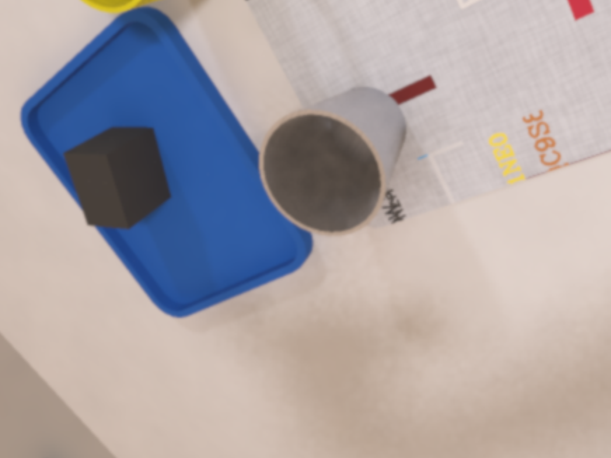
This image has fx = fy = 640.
the block at (x=118, y=177) ↔ the tray at (x=199, y=156) distance: 7.1 centimeters.
the block at (x=118, y=177) depth: 52.5 centimeters.
farther of pixel (x=275, y=378) and pixel (x=496, y=399): Pixel (x=275, y=378).
closest to lens, pixel (x=167, y=395) or the cup at (x=334, y=160): The cup at (x=334, y=160).
depth order the tray at (x=199, y=156) vs pixel (x=500, y=119) - farther: The tray at (x=199, y=156).
pixel (x=219, y=287) depth: 62.2 centimeters.
pixel (x=464, y=430) vs pixel (x=314, y=200) closest: Pixel (x=314, y=200).
